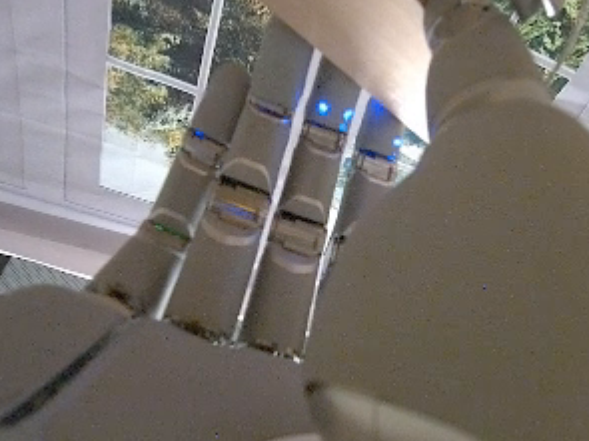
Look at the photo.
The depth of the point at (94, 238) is 79.2 cm.
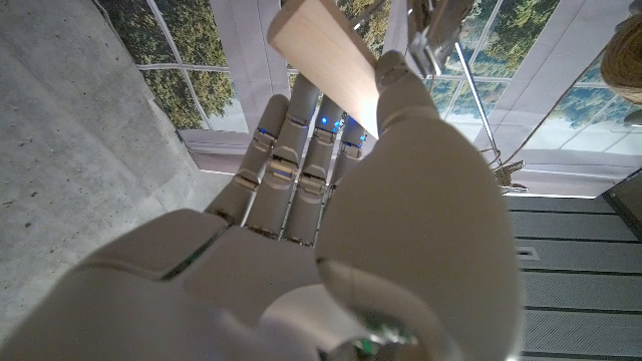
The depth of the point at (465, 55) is 52.7 cm.
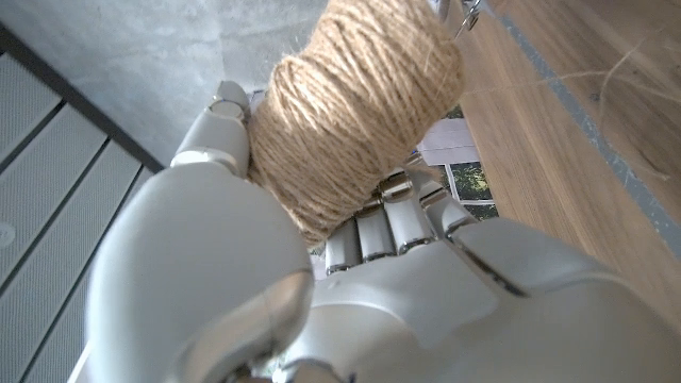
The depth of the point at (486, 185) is 58.6 cm.
